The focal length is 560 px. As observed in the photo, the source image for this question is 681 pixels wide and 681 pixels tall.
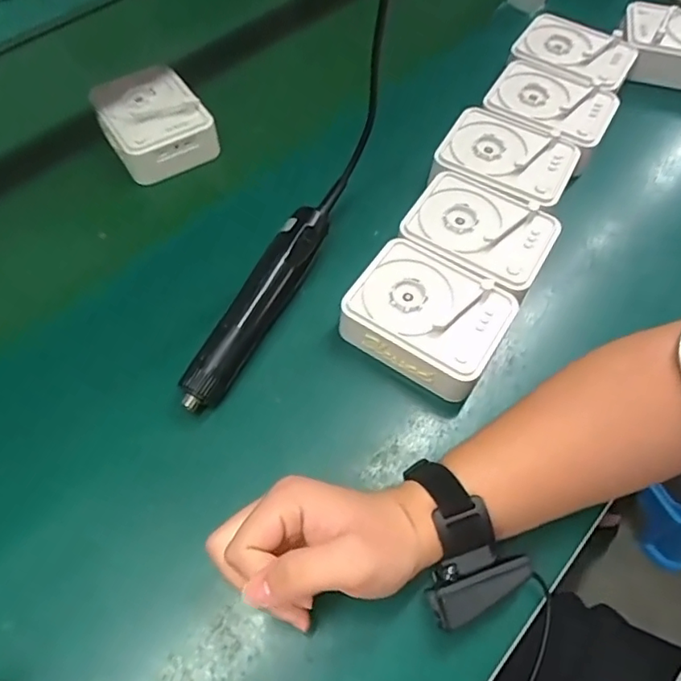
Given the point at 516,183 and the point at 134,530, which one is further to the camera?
the point at 516,183

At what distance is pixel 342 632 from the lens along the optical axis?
0.382 m

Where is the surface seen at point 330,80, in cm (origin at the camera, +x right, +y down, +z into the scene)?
(-1.1, -28.4, 61.9)

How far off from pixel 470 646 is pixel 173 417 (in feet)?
0.946

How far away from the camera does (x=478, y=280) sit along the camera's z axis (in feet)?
1.555

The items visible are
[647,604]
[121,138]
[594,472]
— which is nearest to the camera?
[594,472]

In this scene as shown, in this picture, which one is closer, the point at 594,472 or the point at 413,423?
the point at 594,472

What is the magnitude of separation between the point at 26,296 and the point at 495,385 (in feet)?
1.587

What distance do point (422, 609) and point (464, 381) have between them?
0.165 metres

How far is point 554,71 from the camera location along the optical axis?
617mm

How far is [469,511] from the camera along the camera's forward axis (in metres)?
0.356

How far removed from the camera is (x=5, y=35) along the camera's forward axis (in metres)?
0.737

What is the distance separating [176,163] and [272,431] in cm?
30.6

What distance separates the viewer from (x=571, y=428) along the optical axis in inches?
14.91

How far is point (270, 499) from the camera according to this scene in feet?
1.111

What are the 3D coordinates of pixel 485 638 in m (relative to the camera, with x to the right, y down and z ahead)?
(0.099, 0.203, 0.384)

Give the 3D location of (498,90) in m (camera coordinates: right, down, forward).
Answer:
(0.167, -0.264, 0.597)

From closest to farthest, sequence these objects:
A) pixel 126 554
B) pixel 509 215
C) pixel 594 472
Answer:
pixel 594 472
pixel 126 554
pixel 509 215

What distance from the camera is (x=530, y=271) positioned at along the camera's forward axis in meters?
0.482

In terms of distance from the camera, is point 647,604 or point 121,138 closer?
point 121,138

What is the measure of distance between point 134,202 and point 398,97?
40.1 centimetres

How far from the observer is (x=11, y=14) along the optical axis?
2.451ft

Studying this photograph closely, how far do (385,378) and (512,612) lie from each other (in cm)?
19.9
